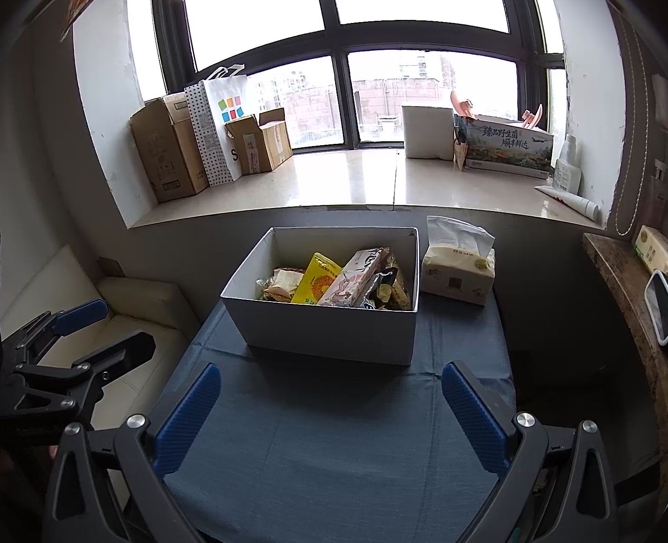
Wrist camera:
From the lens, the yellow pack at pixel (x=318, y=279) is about 0.427 metres away.
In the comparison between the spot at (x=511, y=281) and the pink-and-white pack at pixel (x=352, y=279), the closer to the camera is the pink-and-white pack at pixel (x=352, y=279).
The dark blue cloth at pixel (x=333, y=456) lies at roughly 0.284 metres from the camera.
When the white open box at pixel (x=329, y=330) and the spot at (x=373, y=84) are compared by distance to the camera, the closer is the white open box at pixel (x=329, y=330).
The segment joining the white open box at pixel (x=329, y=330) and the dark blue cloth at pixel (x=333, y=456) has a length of 0.174 metres.
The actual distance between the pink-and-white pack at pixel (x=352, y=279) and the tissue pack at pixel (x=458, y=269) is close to 0.187 metres.
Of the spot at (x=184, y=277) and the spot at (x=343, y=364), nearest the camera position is the spot at (x=343, y=364).
